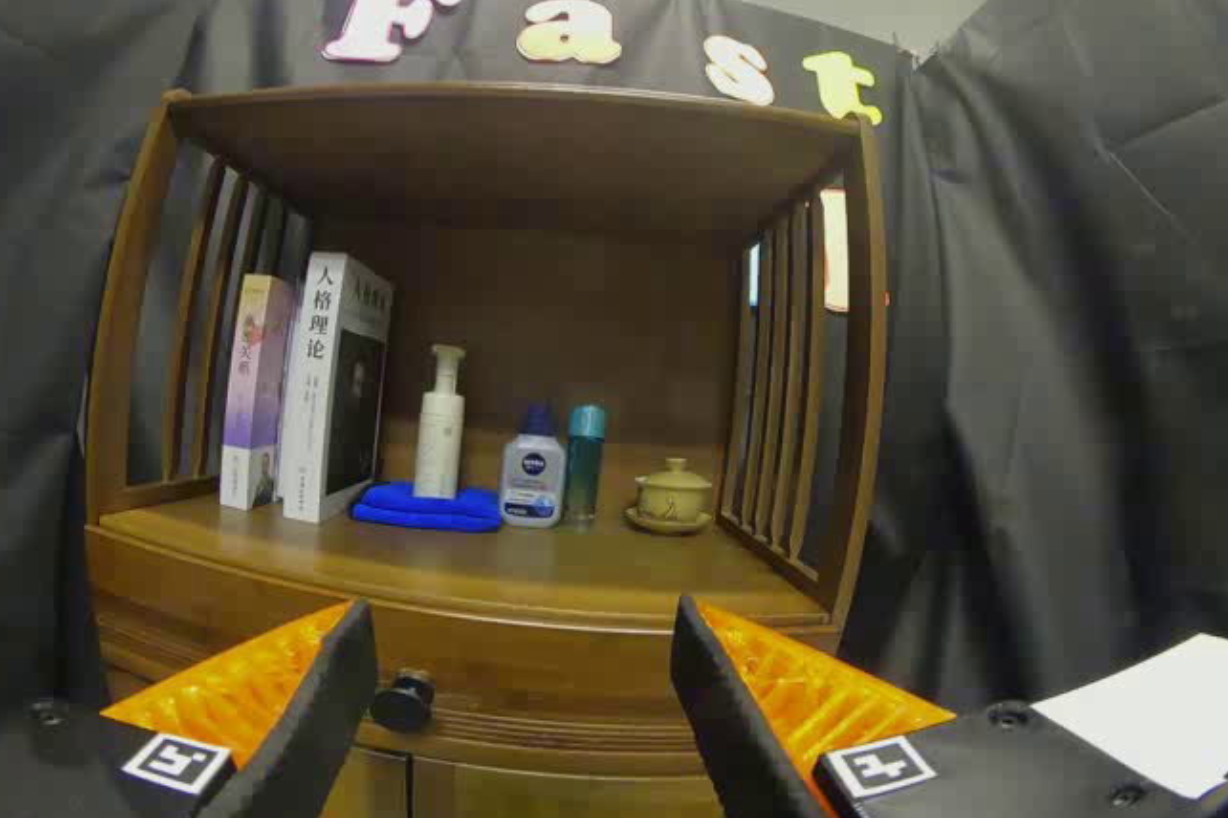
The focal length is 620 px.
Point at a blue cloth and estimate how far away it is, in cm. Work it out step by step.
Pixel: (387, 505)
Edge pixels: (359, 500), (498, 513)
Size in pixels = sqrt((498 - 359)**2 + (513 - 500)**2) = 140 px
Physical size ~ 13.2 cm
Depth = focal length * physical size / size in pixels = 620 * 13.2 / 140 = 58.5 cm
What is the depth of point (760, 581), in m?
0.430
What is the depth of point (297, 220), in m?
0.754
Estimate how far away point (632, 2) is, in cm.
135.8
